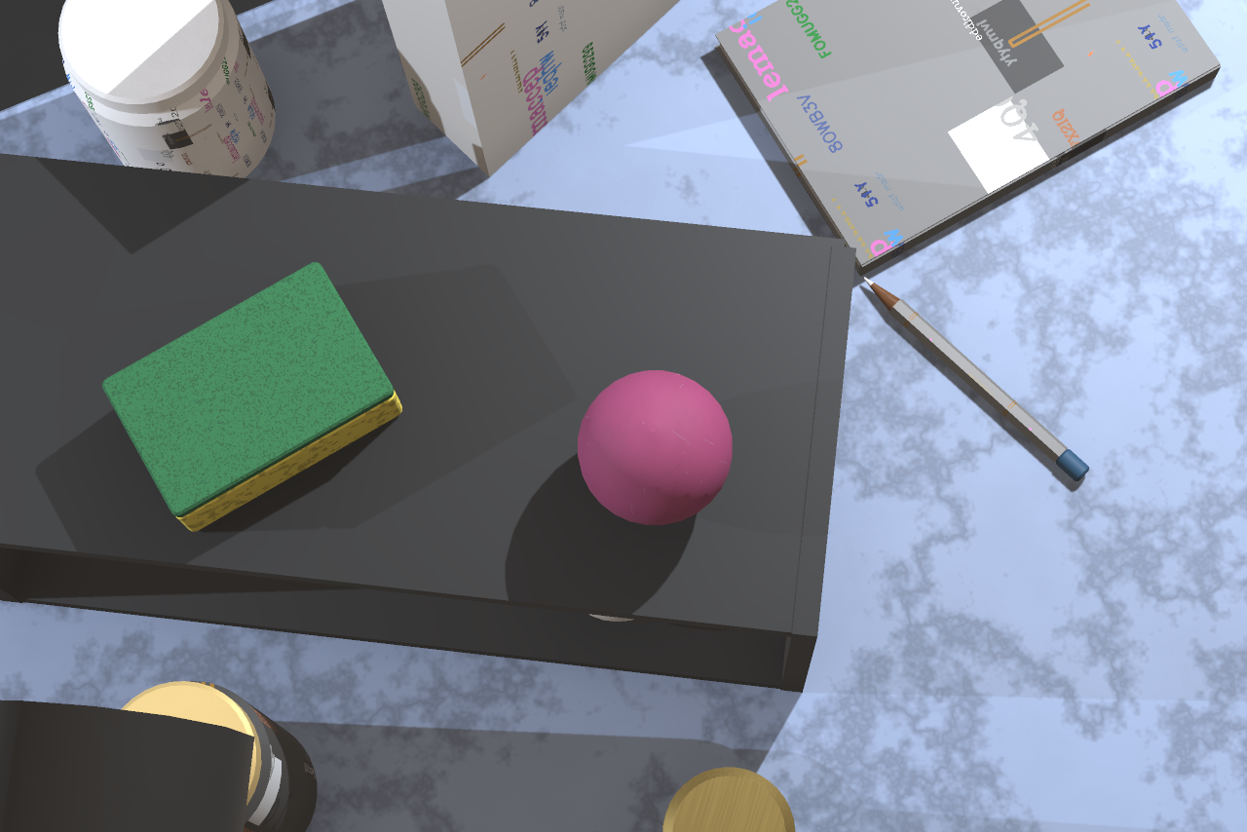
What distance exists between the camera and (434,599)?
107.8 centimetres

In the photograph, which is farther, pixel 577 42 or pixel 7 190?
pixel 577 42

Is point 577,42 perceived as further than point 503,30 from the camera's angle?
Yes

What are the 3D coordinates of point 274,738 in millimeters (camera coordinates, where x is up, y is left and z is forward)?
(-135, 146, 969)

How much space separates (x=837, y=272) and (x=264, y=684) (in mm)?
337

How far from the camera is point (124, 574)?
1.086 metres

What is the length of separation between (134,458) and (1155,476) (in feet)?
1.548

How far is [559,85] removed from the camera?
3.677 ft

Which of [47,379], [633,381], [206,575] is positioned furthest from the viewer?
[206,575]

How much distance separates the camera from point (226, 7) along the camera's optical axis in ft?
3.480

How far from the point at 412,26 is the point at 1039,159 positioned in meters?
0.311

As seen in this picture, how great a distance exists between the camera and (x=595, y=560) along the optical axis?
93.3 cm

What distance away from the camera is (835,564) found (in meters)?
1.086

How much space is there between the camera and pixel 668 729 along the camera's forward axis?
42.08 inches

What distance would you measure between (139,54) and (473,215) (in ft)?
0.602

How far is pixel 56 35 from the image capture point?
2.082 m

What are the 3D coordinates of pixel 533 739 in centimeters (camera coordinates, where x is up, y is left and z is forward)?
(-14.9, 4.2, 107.0)

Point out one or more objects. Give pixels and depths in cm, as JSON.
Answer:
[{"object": "ball", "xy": [655, 447], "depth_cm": 88.2}, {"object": "pencil", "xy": [982, 384], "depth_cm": 109.7}]
